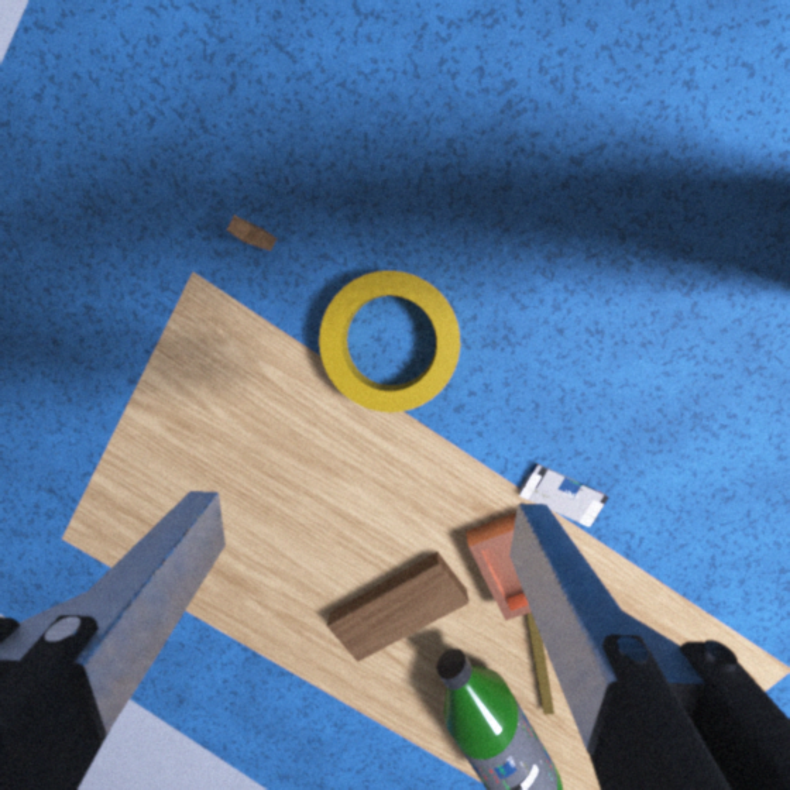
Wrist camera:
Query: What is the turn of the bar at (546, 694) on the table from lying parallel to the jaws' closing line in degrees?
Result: 75 deg
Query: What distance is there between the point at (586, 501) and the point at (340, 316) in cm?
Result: 26.8 cm
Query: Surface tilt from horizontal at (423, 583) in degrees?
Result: 1 deg
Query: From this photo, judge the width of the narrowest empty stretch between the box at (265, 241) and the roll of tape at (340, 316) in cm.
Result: 6.8 cm
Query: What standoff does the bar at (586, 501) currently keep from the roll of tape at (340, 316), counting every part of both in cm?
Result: 11.2 cm
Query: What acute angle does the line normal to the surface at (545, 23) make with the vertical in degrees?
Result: 0 deg
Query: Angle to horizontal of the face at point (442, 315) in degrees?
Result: 0 deg
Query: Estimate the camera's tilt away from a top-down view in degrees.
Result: 14 deg
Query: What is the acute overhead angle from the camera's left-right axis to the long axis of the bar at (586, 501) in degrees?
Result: 24 deg
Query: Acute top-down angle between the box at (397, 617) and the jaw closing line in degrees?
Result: 38 deg
